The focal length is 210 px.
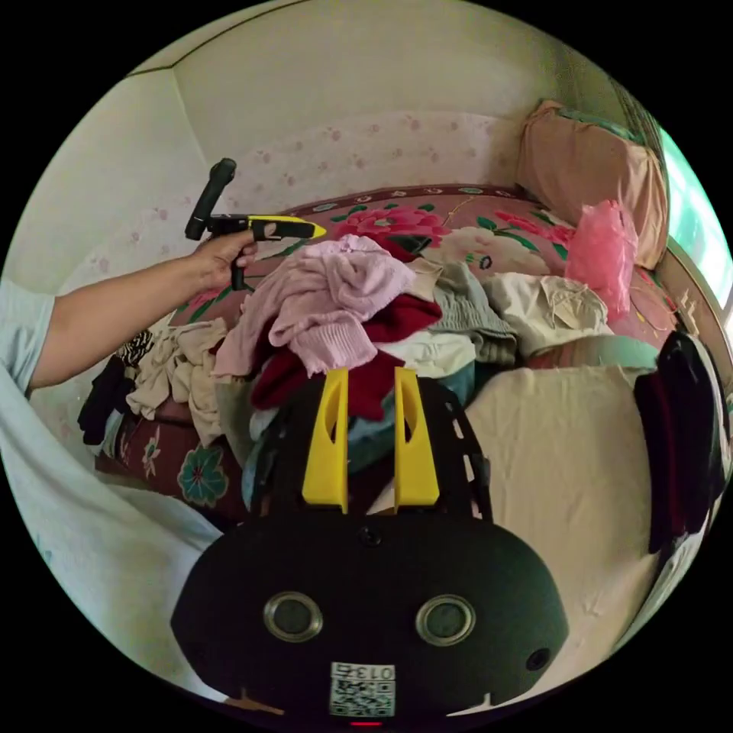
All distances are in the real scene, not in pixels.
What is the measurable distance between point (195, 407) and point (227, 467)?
14.3 cm

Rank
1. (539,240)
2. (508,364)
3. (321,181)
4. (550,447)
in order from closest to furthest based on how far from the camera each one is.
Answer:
(550,447), (508,364), (539,240), (321,181)

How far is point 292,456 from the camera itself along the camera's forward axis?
7.0cm

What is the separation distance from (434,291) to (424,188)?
4.306 feet

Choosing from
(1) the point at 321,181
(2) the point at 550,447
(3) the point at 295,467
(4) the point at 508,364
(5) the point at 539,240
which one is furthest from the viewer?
(1) the point at 321,181

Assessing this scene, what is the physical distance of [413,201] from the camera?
2.924 ft

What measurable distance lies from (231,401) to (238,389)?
0.090 feet

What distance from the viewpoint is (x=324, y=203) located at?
111.9 centimetres

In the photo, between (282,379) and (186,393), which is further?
(186,393)

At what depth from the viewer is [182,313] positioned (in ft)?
2.25

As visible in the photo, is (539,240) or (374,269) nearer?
(374,269)

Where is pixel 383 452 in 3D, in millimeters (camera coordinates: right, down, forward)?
(19, 98, 250)

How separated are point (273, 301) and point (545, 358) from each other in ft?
1.39

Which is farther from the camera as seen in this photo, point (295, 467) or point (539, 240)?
point (539, 240)

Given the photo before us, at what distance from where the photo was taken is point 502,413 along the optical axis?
0.21 meters

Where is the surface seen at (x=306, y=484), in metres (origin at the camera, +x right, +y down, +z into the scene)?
(-0.020, 0.036, 0.062)

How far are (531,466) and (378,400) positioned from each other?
18.6cm

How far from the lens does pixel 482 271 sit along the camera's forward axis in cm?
48.0

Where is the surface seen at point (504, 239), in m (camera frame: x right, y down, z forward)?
(0.475, -0.462, 0.571)

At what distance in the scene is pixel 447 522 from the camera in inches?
1.82

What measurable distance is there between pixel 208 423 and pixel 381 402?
0.33 m

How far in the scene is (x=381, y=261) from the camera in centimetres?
23.7

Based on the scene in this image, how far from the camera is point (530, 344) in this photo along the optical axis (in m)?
0.28
